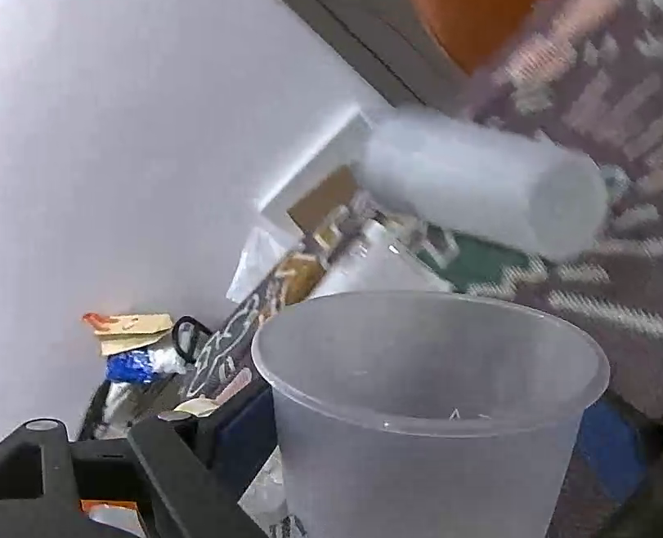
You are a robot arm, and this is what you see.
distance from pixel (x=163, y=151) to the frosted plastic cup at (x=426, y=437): 1.8 metres
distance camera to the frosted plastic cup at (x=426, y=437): 0.1 metres
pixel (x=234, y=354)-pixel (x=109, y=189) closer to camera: pixel (x=234, y=354)
